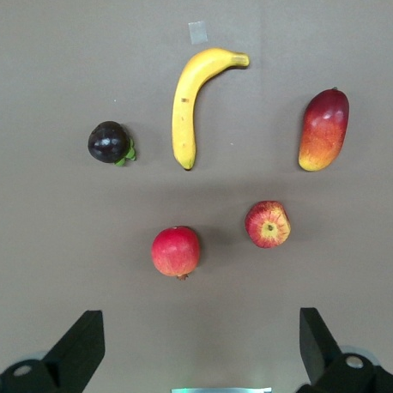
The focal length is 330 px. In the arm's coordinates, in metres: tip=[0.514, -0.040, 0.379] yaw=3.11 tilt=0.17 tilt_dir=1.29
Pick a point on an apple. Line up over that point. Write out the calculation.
Apple: pixel (268, 224)
Where the gripper would land: (228, 168)
Offset right in the picture ≈ 0.060 m
Offset up in the picture ≈ -0.071 m
Picture right, in the arm's axes = (cos(yaw), sin(yaw)) = (cos(3.11), sin(3.11)) = (-1.000, 0.032)
Picture up, in the arm's axes = (-sin(yaw), cos(yaw)) = (-0.032, -1.000)
Move = offset right × picture right + offset up × picture up = 0.060 × (-1.000, 0.032) + (-0.071) × (-0.032, -1.000) = (-0.058, 0.073) m
Target = tip + move = (0.514, -0.040) + (-0.058, 0.073) = (0.456, 0.033) m
Length of the move = √((-0.058)² + 0.073²) = 0.093 m
Lined up before the move (within 0.02 m)? 0.093 ≥ 0.02, so no
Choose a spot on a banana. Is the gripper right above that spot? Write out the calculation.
Banana: pixel (187, 102)
Where the gripper would land: (228, 168)
Offset right in the picture ≈ -0.055 m
Offset up in the picture ≈ 0.105 m
Picture right, in the arm's axes = (cos(yaw), sin(yaw)) = (cos(3.11), sin(3.11)) = (-1.000, 0.032)
Picture up, in the arm's axes = (-sin(yaw), cos(yaw)) = (-0.032, -1.000)
Move = offset right × picture right + offset up × picture up = -0.055 × (-1.000, 0.032) + 0.105 × (-0.032, -1.000) = (0.052, -0.107) m
Target = tip + move = (0.514, -0.040) + (0.052, -0.107) = (0.566, -0.147) m
Length of the move = √(0.052² + (-0.107)²) = 0.119 m
Lined up (within 0.02 m)? 0.119 ≥ 0.02, so no
